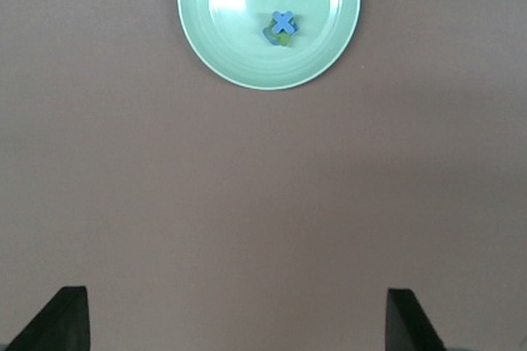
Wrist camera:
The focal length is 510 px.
Question: What's the horizontal offset of the tiny blue foam cross from the tool tip in this view? Report lengths in millimetres.
Answer: right: 26 millimetres

Question: how far forward along the tool axis is the tiny blue foam cross relative to the finger tips
Report lengths in millimetres.
Answer: ~408 millimetres

